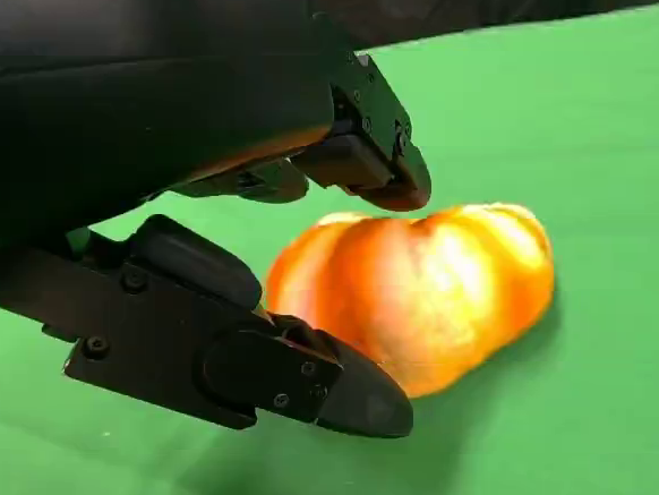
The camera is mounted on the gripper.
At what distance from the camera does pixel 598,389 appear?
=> ~0.136 m
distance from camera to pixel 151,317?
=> ~0.083 m
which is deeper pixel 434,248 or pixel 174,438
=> pixel 174,438
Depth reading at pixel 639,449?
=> ~0.120 m
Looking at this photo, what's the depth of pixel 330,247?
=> ~0.151 m
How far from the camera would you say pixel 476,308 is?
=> ~0.135 m
